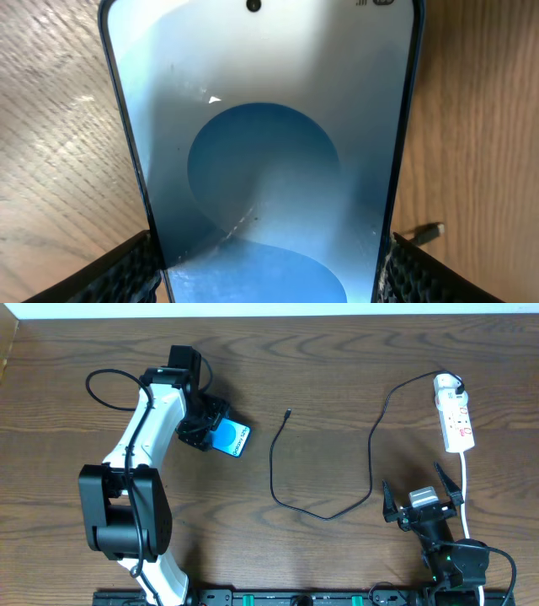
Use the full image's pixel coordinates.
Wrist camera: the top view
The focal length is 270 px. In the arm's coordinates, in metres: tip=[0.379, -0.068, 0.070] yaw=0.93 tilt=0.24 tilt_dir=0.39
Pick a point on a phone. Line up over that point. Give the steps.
Phone: pixel (270, 151)
Spot straight below the gripper: (268, 248)
Error right in the picture ≈ 0.000 m
Error up in the picture ≈ 0.041 m
Picture right, in the arm's axes = (cos(yaw), sin(yaw)) = (cos(0.93), sin(0.93)) = (0.598, 0.802)
Picture up, in the arm's axes = (-sin(yaw), cos(yaw)) = (-0.802, 0.598)
Move = error right × picture right + error up × picture up = 0.000 × (0.598, 0.802) + 0.041 × (-0.802, 0.598) = (-0.033, 0.025) m
Goal = tip + move = (0.379, -0.068) + (-0.033, 0.025) = (0.346, -0.043) m
Length of the move = √((-0.033)² + 0.025²) = 0.041 m
Lined up to begin with (within 0.02 m)? 0.041 ≥ 0.02, so no
